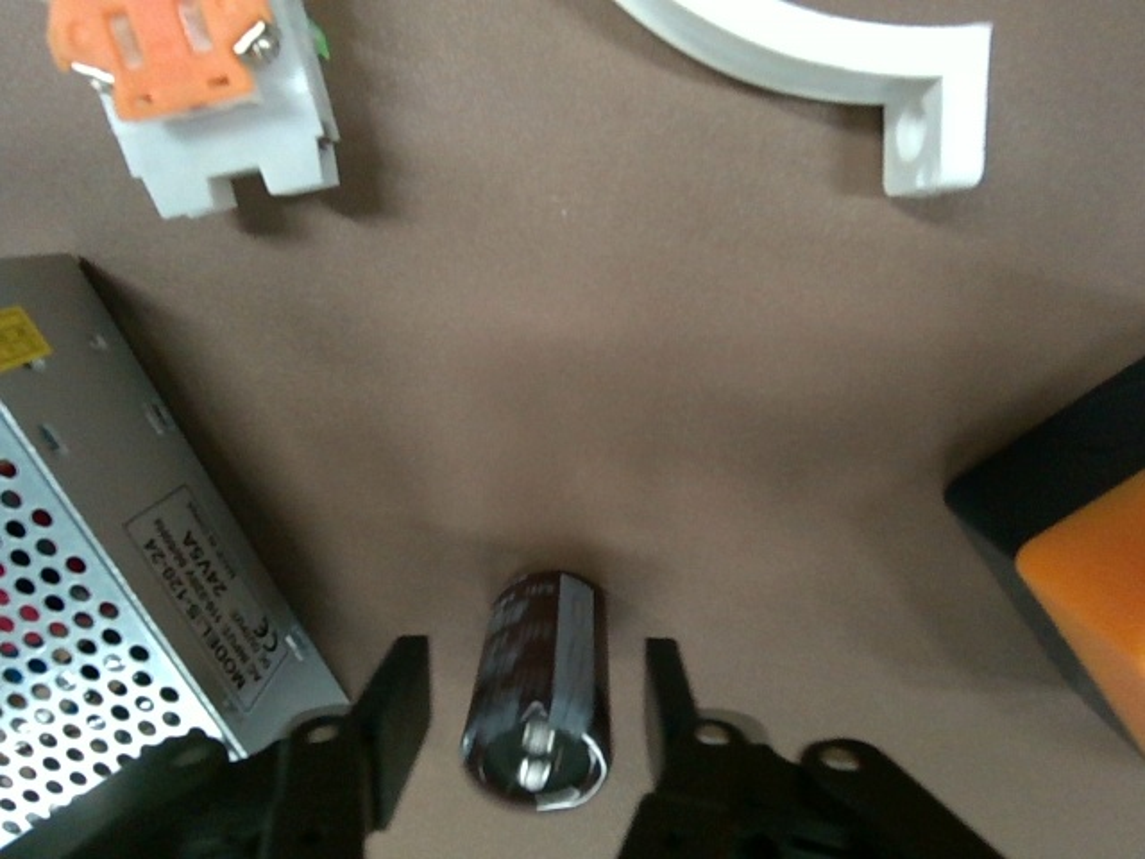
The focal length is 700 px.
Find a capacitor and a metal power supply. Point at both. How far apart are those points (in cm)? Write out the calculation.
Capacitor: pixel (537, 689), depth ≈ 13.1 cm
Metal power supply: pixel (108, 573), depth ≈ 12.8 cm
Gap across the image ≈ 8.3 cm
Depth gap = 13.1 - 12.8 = 0.3 cm
Total distance = √(gap across the image² + depth gap²) = √(8.3² + 0.3²) = 8.3 cm
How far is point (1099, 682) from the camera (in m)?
0.13
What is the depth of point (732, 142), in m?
0.14
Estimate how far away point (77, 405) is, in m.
0.13
